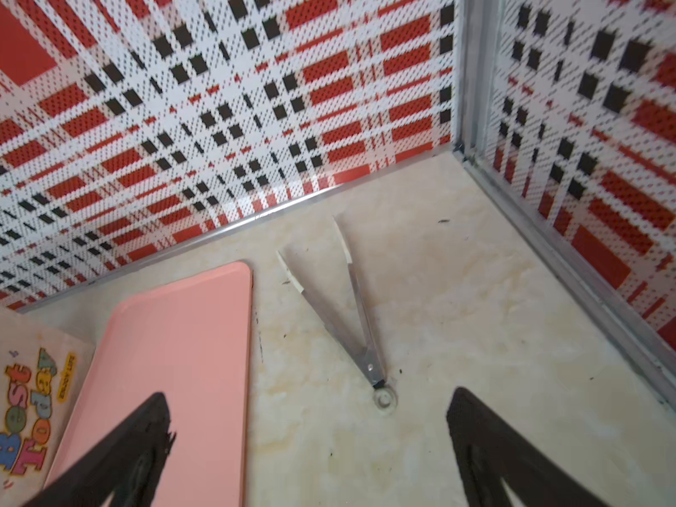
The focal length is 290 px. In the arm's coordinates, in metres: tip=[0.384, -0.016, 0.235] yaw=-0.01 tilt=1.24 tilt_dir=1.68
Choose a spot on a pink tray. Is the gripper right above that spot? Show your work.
Pink tray: at (175, 345)
Spot straight below the gripper: (385, 483)
Gap right in the picture ~ -0.271 m
Gap up in the picture ~ 0.159 m
Picture right, in the arm's axes = (cos(yaw), sin(yaw)) = (cos(-0.01), sin(-0.01)) = (1.000, -0.010)
Picture up, in the arm's axes = (-sin(yaw), cos(yaw)) = (0.010, 1.000)
Move = gap right * picture right + gap up * picture up = -0.271 * (1.000, -0.010) + 0.159 * (0.010, 1.000) = (-0.269, 0.162) m
New position = tip + move = (0.384, -0.016) + (-0.269, 0.162) = (0.115, 0.146) m
Length of the move = sqrt((-0.269)**2 + 0.162**2) = 0.314 m
Lined up (within 0.02 m)? 0.314 >= 0.02, so no
